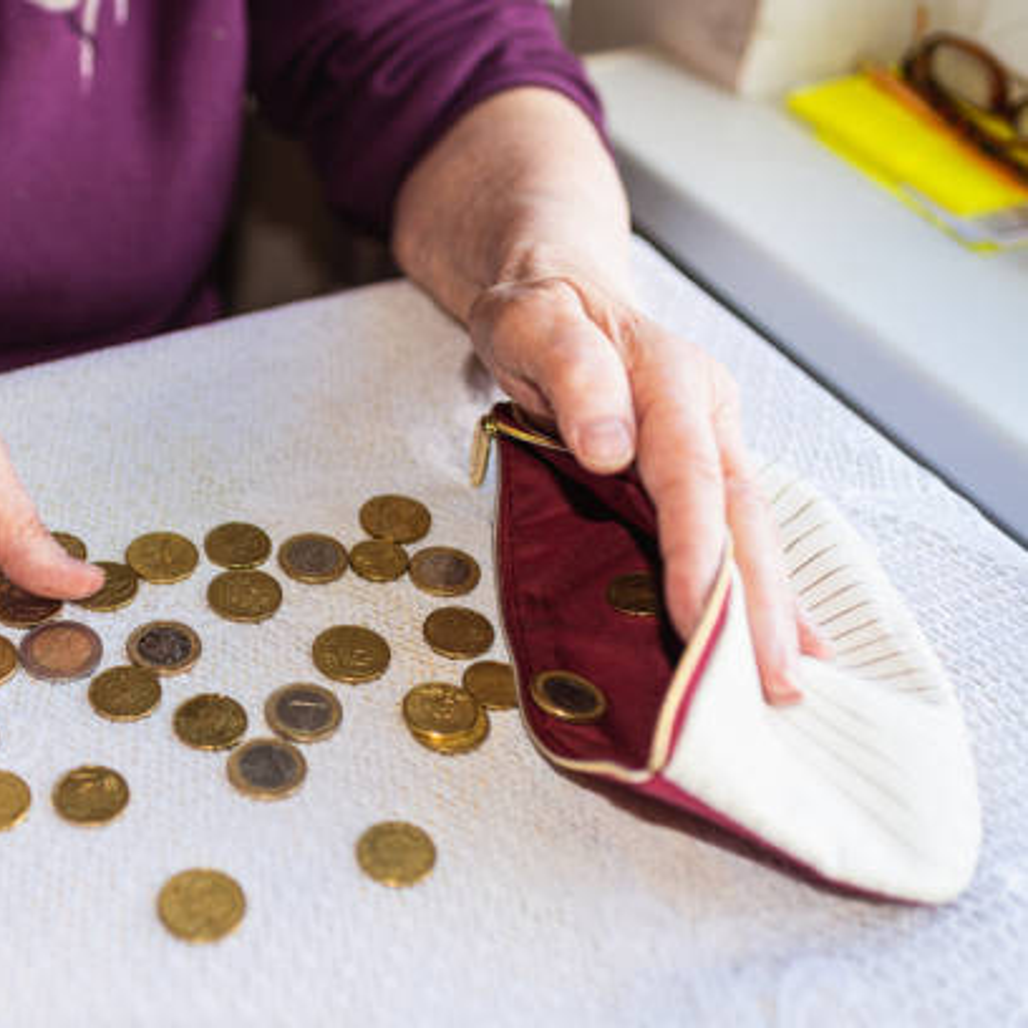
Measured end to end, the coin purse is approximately 18.5 cm.
